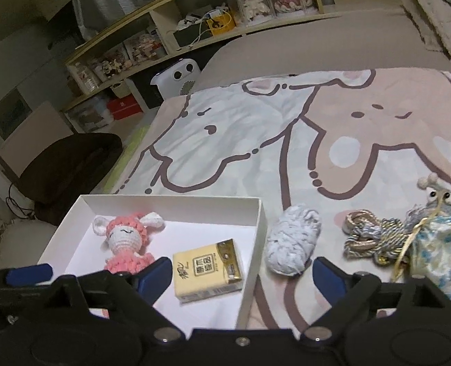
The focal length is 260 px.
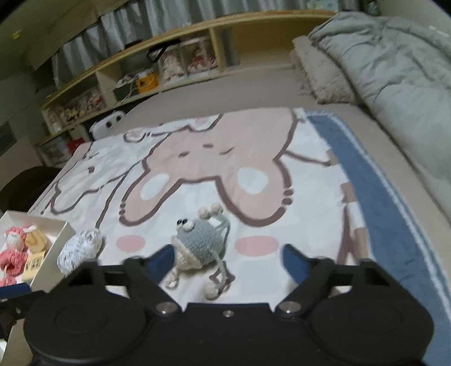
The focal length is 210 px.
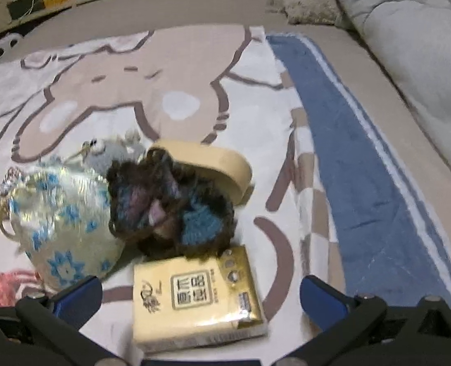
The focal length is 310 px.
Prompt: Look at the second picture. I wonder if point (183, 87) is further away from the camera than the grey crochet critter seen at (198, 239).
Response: yes

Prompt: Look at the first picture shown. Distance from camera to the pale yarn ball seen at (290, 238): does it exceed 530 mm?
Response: no

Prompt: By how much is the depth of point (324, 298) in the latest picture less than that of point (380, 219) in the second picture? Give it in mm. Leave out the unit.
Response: 102

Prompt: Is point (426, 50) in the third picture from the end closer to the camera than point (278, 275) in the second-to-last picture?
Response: no

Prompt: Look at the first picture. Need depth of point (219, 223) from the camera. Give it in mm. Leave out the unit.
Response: 325

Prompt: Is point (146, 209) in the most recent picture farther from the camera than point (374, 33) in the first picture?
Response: no

